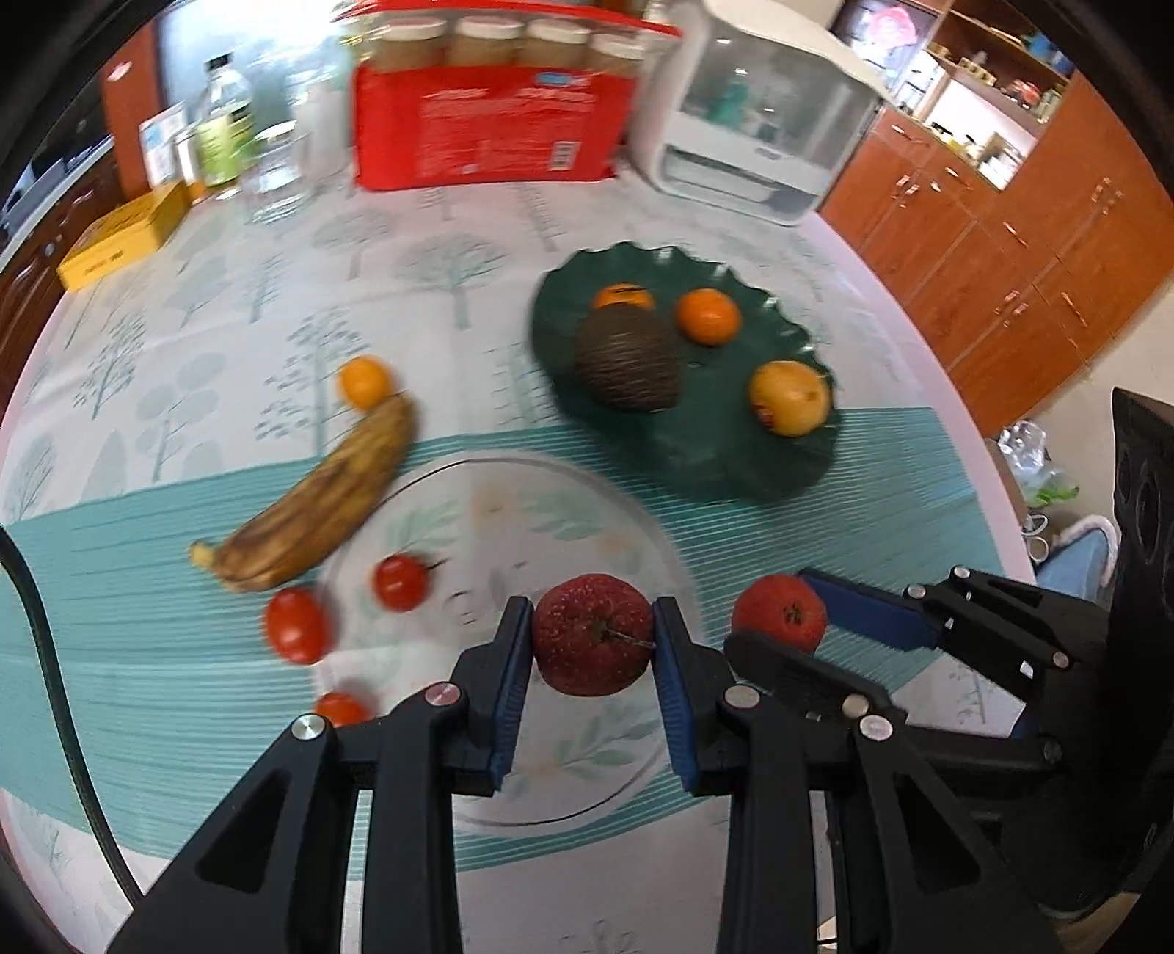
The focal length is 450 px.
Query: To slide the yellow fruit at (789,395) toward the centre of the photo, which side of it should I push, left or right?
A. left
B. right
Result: B.
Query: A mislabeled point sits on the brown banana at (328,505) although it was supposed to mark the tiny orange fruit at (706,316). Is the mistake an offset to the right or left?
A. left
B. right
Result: A.
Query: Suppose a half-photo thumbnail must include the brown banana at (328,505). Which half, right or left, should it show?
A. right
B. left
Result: B.
